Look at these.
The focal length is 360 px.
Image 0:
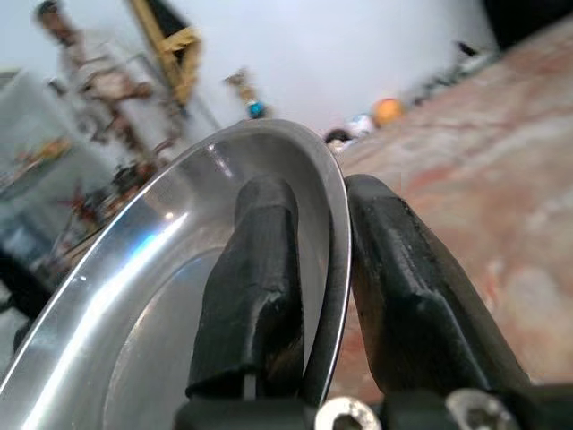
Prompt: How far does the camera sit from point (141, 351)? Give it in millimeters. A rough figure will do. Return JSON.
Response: {"estimate_mm": 181}

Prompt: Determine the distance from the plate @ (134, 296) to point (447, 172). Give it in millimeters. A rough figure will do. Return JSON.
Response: {"estimate_mm": 393}

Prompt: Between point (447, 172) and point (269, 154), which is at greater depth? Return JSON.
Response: {"estimate": "point (447, 172)"}

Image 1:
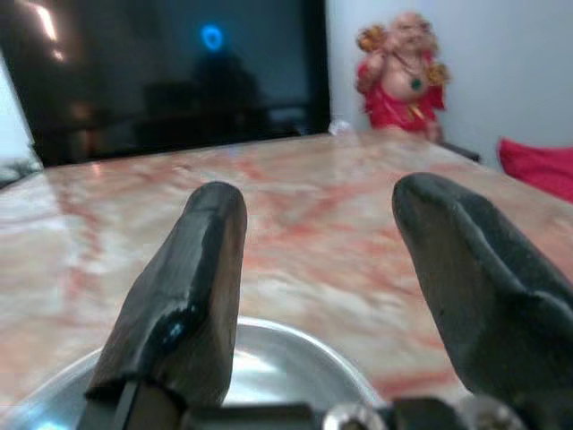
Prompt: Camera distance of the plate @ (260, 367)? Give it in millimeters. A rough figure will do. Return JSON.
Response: {"estimate_mm": 201}

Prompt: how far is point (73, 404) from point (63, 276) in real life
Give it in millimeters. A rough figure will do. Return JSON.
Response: {"estimate_mm": 206}

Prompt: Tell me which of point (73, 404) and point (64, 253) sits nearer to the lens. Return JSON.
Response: {"estimate": "point (73, 404)"}

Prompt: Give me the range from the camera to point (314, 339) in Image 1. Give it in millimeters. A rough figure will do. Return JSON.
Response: {"estimate_mm": 216}

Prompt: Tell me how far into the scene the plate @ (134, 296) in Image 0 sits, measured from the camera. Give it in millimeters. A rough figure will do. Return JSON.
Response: {"estimate_mm": 204}

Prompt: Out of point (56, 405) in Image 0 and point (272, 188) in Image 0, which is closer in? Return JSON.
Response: {"estimate": "point (272, 188) in Image 0"}

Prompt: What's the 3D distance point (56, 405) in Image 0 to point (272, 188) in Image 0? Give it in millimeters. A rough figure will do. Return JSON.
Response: {"estimate_mm": 172}

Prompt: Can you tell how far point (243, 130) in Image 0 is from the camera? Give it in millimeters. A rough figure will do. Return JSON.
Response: {"estimate_mm": 164}

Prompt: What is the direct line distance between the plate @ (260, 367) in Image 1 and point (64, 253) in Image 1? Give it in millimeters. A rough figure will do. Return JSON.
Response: {"estimate_mm": 302}

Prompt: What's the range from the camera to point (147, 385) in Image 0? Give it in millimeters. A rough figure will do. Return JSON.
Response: {"estimate_mm": 165}

